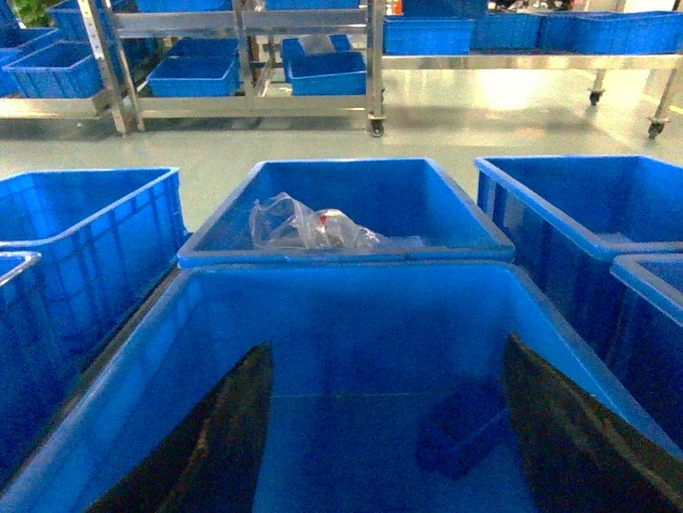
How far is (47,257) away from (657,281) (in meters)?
0.63

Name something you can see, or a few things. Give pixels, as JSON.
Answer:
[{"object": "crumpled clear plastic bag", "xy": [304, 227]}]

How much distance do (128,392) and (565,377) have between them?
11.13 inches

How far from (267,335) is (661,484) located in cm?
41.4

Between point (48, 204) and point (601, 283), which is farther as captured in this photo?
point (48, 204)

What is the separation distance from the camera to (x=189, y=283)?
40.4 centimetres

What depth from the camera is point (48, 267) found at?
0.49 metres

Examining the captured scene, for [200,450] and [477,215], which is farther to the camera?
[477,215]

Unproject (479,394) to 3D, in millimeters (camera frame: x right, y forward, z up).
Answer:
(122, 408, -121)

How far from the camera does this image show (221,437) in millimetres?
72

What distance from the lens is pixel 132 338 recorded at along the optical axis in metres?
0.32

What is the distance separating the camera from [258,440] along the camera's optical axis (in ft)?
0.30

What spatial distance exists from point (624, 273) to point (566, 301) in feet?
0.44

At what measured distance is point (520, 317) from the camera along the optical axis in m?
0.37

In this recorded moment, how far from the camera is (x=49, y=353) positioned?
0.48m

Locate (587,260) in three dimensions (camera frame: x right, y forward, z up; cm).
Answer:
(25.9, 46.9, 0.8)

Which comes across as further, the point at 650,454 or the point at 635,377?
the point at 635,377

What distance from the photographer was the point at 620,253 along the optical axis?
42.9cm
